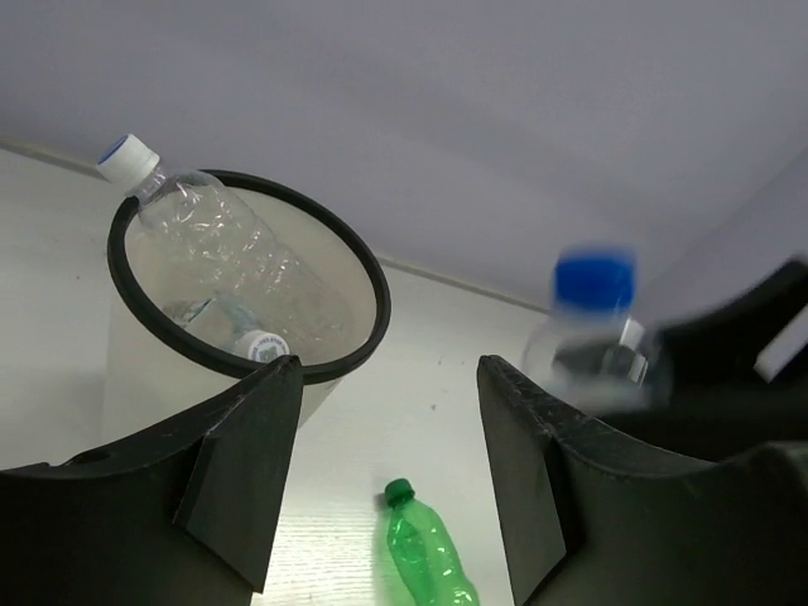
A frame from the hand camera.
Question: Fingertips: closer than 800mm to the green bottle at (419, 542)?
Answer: Yes.

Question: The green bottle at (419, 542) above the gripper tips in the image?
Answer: No.

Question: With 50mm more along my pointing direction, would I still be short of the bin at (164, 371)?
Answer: Yes.

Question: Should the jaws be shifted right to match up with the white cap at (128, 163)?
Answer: No.

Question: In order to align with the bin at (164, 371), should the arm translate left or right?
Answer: From what I can see, left.

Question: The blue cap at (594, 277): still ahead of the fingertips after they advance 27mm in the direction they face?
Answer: Yes.

